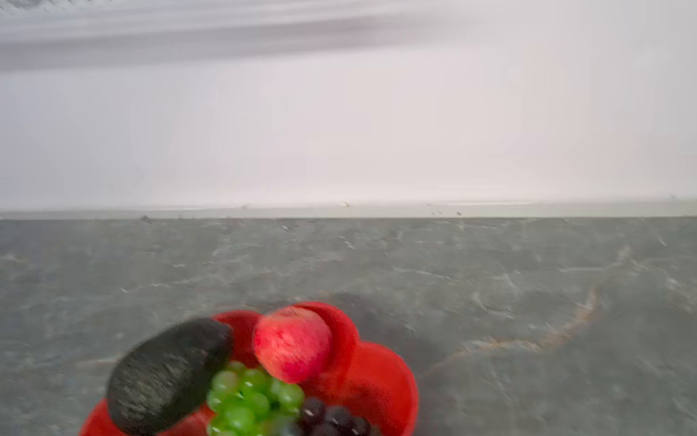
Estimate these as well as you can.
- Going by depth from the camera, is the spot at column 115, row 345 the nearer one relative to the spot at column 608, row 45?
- no
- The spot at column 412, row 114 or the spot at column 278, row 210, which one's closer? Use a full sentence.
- When the spot at column 278, row 210 and the spot at column 412, row 114 are compared by distance to the camera, the closer is the spot at column 412, row 114.
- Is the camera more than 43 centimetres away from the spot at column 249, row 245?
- yes
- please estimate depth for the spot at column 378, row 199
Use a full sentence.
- The photo places the spot at column 378, row 199 at a depth of 54.9 centimetres.
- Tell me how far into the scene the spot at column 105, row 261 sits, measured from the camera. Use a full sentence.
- Measured from the camera, the spot at column 105, row 261 is 58.1 centimetres away.
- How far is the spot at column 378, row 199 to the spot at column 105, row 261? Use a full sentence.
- Going straight from the spot at column 378, row 199 to the spot at column 105, row 261 covers 32.2 centimetres.
